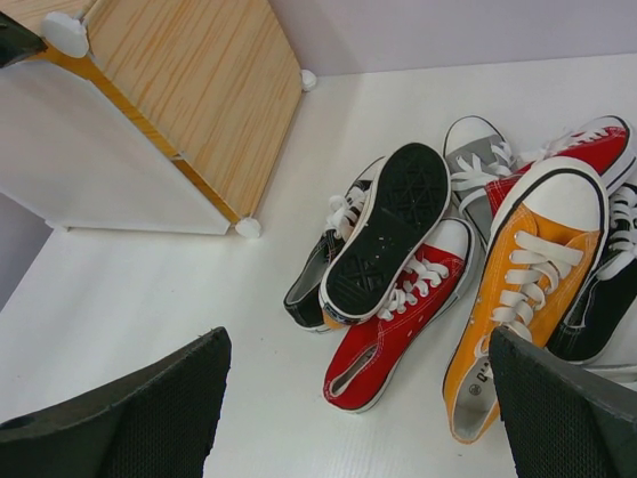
<question>camera to the grey sneaker at (477, 154) distance pls</question>
<answer>The camera is 531 millimetres from the grey sneaker at (477, 154).</answer>
<question>camera to the red shoe at (435, 278) distance pls</question>
<answer>The camera is 467 millimetres from the red shoe at (435, 278).</answer>
<question>camera to the orange shoe at (549, 225) distance pls</question>
<answer>The camera is 342 millimetres from the orange shoe at (549, 225).</answer>
<question>camera to the black shoe at (406, 204) distance pls</question>
<answer>The camera is 491 millimetres from the black shoe at (406, 204).</answer>
